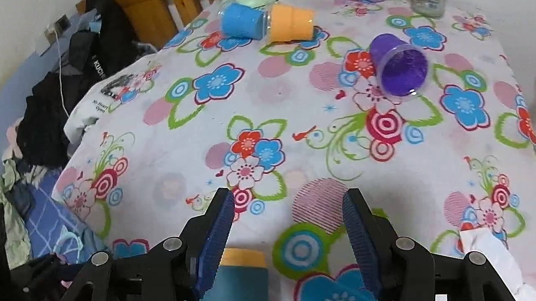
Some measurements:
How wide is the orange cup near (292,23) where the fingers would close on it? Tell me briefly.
7.5 centimeters or so.
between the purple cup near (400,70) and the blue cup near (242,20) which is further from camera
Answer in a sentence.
The blue cup is farther.
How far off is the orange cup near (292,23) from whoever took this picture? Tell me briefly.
About 38.8 centimeters.
